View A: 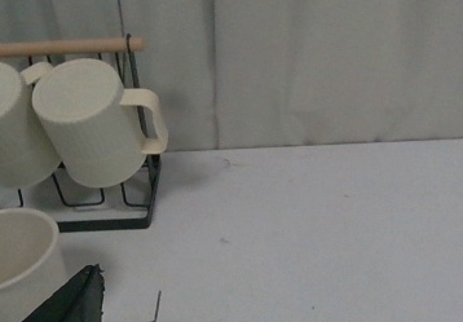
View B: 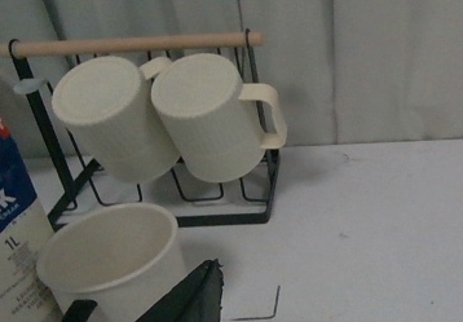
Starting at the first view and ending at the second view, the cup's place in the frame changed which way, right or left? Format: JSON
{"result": "right"}
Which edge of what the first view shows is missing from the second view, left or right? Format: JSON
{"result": "right"}
